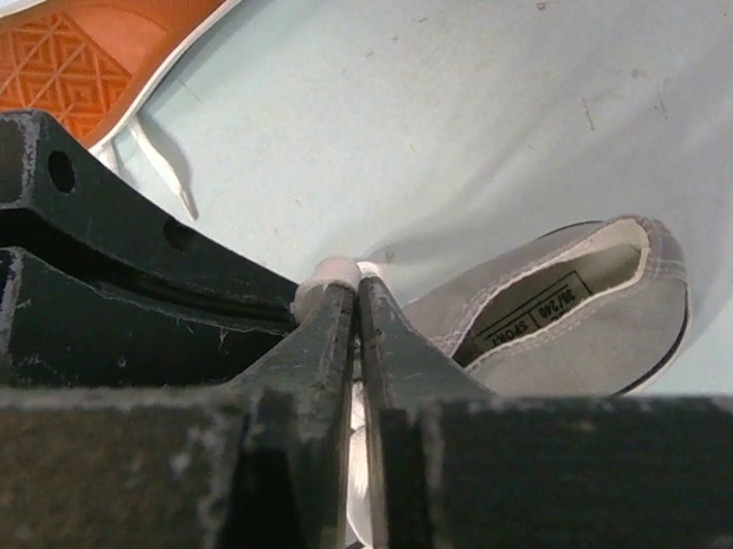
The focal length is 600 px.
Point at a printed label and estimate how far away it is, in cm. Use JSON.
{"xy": [566, 292], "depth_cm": 17.7}
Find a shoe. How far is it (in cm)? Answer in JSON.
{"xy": [79, 49], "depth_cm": 32.3}
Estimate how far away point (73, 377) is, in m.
0.10
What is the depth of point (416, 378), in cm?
8.4
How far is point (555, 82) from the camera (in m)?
0.27
